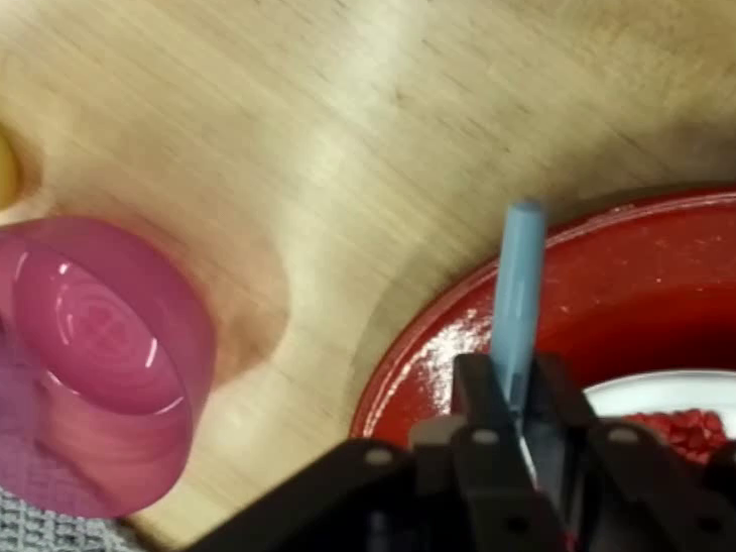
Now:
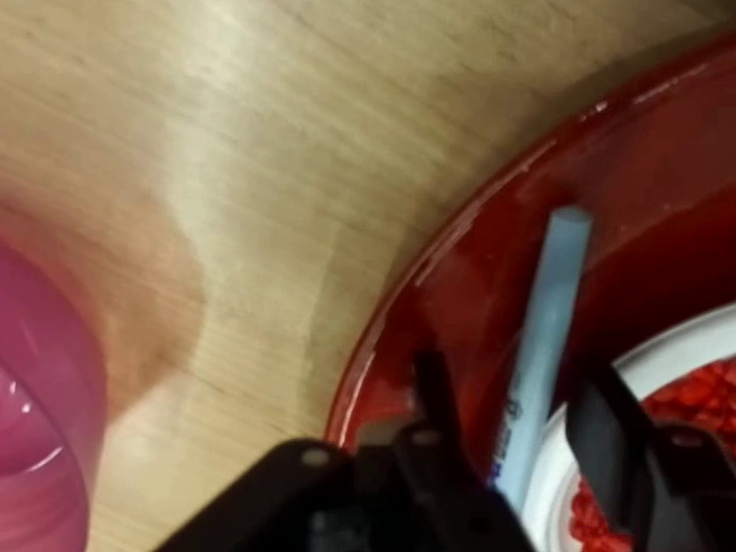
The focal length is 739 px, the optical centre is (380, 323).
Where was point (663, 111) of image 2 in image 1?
[586, 241]
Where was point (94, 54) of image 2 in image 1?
[241, 152]
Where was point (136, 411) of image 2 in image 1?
[232, 384]
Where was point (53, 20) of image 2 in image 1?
[220, 129]
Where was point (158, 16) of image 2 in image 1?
[284, 135]
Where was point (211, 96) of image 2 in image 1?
[309, 187]
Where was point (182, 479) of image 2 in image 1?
[256, 439]
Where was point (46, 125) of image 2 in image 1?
[205, 190]
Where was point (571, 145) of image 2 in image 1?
hidden
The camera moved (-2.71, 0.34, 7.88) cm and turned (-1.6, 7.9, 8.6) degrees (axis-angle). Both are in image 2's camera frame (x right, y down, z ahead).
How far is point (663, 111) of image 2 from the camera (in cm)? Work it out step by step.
Same point in image 1: (586, 241)
Lens distortion: small
With the camera's turn undone = (586, 241) rotated by (1.6, -7.9, -8.6) degrees = (465, 201)
Shift in x = 465 − 663 = -198 px
Pixels from centre = 465 − 380 = 85 px
Depth = (focal length × move right − pixels from centre × move ahead) ÷ shift = (739 × (-2.71) − 85 × 7.88) ÷ (-198) = (-2002.69 − 669.8) ÷ (-198) = -2672.49 ÷ (-198) = 13.5 cm
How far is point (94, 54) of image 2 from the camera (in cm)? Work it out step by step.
Same point in image 1: (241, 152)
Lens distortion: small
With the camera's turn undone = (241, 152) rotated by (1.6, -7.9, -8.6) degrees = (104, 155)
Shift in y = 155 − 54 = 101 px
Pixels from centre = 155 − 323 = -168 px
Depth = (focal length × move down − pixels from centre × move ahead) ÷ shift = (739 × 0.34 − (-168) × 7.88) ÷ 101 = (251.26 − (-1323.84)) ÷ 101 = 1575.1 ÷ 101 = 15.6 cm
